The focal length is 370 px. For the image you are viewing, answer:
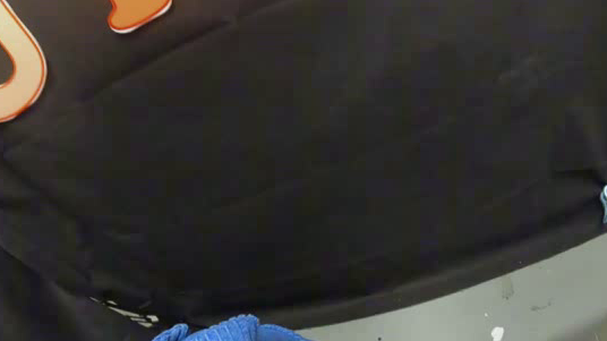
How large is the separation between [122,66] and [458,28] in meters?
0.612

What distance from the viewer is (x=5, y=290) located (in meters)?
0.587

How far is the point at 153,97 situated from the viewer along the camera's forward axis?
601mm

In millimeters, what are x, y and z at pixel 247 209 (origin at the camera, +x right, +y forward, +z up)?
(-122, 785, -96)

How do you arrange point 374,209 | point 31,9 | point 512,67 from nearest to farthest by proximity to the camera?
point 31,9 → point 512,67 → point 374,209

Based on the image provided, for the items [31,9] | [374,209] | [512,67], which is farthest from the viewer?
[374,209]

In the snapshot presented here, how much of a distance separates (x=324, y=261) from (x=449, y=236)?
0.347 meters

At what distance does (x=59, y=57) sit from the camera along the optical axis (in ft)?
1.681

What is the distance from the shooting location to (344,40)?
59.2 centimetres

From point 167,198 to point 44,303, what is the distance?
1.577 feet

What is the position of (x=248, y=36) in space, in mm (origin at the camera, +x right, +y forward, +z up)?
(-82, 566, 255)

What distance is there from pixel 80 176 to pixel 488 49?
2.922ft

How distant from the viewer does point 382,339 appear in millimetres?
1056

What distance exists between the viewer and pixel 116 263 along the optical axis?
0.857 metres

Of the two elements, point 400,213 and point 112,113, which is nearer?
point 112,113

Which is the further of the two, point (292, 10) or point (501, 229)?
point (501, 229)

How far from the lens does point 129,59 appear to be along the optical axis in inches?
21.60

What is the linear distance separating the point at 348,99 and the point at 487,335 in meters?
0.867

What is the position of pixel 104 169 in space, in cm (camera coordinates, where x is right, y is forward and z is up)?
(-40.7, 66.8, 0.8)

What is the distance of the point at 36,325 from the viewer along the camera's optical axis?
0.632m

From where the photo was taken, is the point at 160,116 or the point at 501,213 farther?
the point at 501,213

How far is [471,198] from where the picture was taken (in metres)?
0.835

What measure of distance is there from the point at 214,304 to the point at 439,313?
2.388ft
